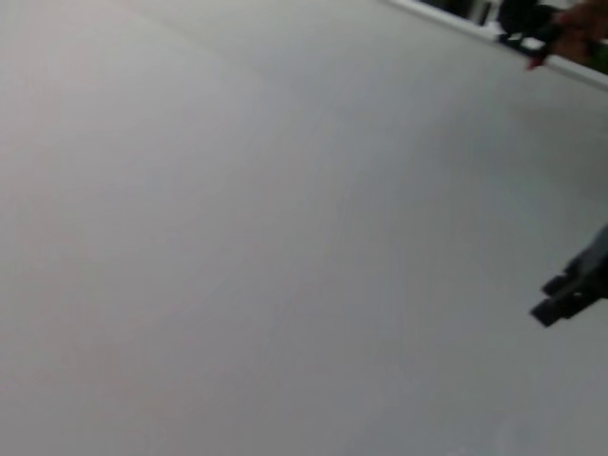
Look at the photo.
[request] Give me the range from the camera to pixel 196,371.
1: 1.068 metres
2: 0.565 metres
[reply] 2
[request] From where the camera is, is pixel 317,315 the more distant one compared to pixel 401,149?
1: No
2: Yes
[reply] 1
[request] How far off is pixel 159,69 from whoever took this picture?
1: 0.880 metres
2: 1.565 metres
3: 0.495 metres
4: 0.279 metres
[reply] 1
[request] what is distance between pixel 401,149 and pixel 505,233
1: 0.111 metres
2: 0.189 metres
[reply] 2
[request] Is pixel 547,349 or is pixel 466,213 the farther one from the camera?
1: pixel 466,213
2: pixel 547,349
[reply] 1
